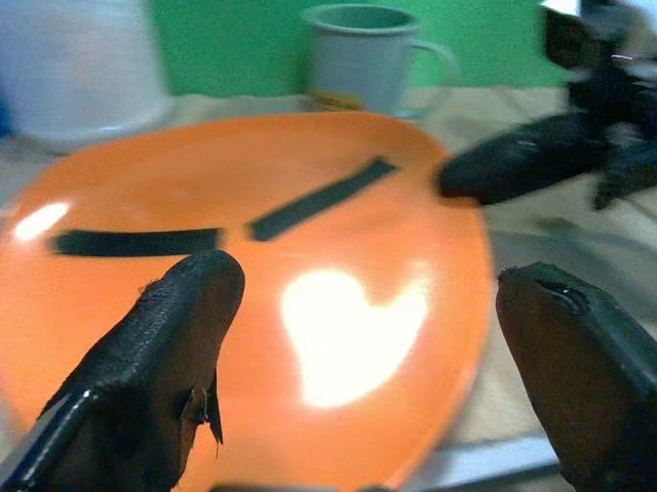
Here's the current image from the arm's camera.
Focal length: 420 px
Input: Check whether the distance from the camera to point column 447, row 164 exceeds 100 mm. Yes or no?
Output: Yes
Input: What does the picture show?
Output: Black robot fingers are near an orange plate with dark strips on it, with a mug and a whitish container behind it against a green background.
Input: Depth reading at point column 3, row 349?
Output: 160 mm
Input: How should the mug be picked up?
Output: Grip it by the handle or around its body and keep it upright.
Input: Which one is farther, camera-wise: point column 159, row 456 or the orange plate located at column 309, row 257?
Output: The orange plate located at column 309, row 257
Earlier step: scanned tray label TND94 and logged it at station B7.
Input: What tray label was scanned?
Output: TND94
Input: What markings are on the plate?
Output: Two dark strips
